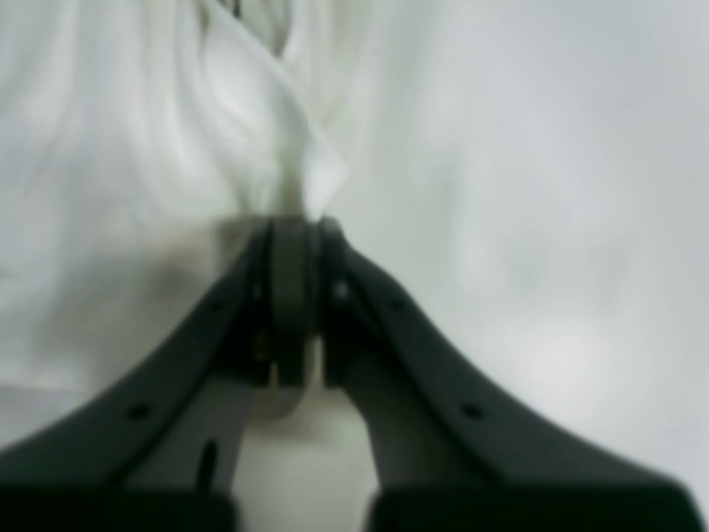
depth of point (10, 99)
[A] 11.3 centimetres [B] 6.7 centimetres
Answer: A
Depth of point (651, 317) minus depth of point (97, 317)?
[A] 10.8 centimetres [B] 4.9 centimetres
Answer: B
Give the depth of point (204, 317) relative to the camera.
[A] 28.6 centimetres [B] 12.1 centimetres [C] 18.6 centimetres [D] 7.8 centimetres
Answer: D
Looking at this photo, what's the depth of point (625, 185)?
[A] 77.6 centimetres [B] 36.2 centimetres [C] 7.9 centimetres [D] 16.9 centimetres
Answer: D
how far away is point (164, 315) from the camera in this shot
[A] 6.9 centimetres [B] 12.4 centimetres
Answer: B
